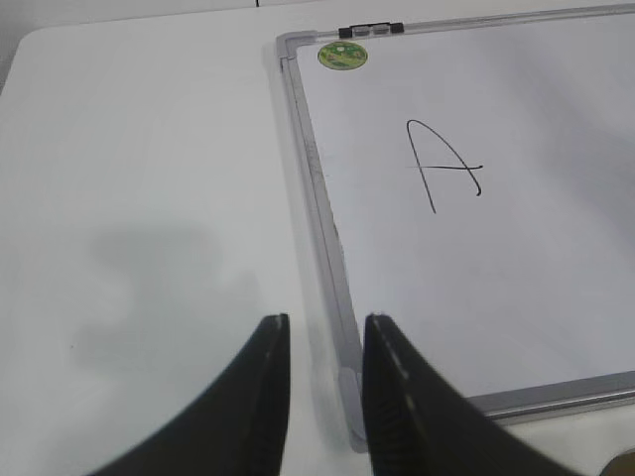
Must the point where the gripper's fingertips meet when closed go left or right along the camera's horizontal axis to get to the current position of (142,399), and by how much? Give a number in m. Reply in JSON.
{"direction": "left", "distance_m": 0.115}

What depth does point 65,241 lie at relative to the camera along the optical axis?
39.6cm

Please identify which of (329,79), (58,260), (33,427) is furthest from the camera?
(329,79)

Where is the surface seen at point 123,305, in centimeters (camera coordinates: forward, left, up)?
(35.9, 14.2, -6.2)

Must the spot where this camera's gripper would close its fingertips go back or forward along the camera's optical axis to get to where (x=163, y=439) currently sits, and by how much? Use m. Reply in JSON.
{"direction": "back", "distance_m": 0.051}

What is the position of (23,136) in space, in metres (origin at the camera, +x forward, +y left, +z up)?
(0.477, 0.285, 0.083)

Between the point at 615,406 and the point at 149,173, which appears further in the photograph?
the point at 149,173

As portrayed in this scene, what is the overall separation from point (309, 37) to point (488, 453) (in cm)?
56.3

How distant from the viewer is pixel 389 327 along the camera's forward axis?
0.356ft

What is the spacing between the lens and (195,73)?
0.54 metres

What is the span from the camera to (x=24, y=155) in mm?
460

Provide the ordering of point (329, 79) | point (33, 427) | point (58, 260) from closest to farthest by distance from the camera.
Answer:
point (33, 427), point (58, 260), point (329, 79)

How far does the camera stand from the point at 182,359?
33.3 cm

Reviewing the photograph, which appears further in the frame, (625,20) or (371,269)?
(625,20)

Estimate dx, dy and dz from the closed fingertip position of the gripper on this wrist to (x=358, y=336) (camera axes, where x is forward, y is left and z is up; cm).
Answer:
(21.9, -2.6, -4.4)

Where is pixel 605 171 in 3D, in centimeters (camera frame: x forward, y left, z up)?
(43.4, -25.4, 4.5)

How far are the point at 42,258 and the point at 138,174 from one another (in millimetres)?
106

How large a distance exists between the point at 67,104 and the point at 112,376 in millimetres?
311

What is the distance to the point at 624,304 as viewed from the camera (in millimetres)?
352

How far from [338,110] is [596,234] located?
255 mm

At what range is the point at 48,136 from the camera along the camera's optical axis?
1.562ft

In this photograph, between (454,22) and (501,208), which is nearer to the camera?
(501,208)

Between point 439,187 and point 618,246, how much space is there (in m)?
0.14

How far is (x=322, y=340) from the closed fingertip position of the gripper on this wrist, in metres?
0.23

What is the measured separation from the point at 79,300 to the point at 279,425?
0.31 m

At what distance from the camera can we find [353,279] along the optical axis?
368 mm

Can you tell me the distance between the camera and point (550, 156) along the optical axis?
1.467ft
